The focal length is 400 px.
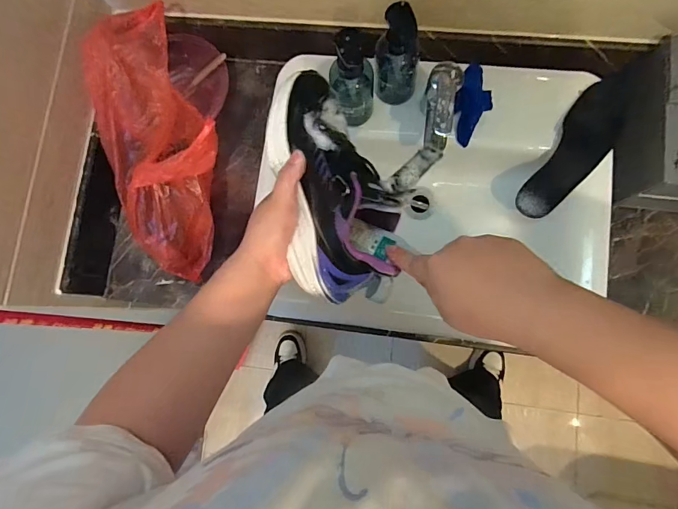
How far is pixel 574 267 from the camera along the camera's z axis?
0.63 m

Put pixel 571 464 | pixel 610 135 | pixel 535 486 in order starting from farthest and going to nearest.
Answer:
pixel 571 464 → pixel 610 135 → pixel 535 486

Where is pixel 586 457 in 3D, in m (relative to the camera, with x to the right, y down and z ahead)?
(0.772, 0.633, 1.262)

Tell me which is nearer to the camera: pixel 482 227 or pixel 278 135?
pixel 278 135

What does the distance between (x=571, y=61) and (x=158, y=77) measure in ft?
2.21

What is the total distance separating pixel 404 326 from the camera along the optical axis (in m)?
0.69

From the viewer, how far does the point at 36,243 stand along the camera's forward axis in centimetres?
61.5

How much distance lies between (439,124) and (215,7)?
17.75 inches

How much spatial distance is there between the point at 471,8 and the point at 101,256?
2.454ft

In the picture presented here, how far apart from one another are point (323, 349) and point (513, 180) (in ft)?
2.95

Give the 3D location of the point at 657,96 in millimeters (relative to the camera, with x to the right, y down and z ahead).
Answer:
(477, -237, 606)

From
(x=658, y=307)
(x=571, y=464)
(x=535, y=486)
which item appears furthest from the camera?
(x=571, y=464)

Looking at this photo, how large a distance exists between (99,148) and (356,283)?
0.57 m

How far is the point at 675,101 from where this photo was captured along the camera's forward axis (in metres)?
0.58

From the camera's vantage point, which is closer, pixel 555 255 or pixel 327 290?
pixel 327 290

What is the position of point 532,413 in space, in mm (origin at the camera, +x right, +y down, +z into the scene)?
(665, 547, 1390)

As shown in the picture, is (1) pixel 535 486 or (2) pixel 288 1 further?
(2) pixel 288 1

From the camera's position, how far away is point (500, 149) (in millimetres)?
704

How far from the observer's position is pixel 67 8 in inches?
24.53

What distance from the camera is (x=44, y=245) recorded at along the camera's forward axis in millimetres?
627

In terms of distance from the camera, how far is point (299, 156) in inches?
16.27

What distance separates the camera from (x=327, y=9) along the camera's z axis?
0.67m

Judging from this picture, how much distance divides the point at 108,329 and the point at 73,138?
0.36 meters
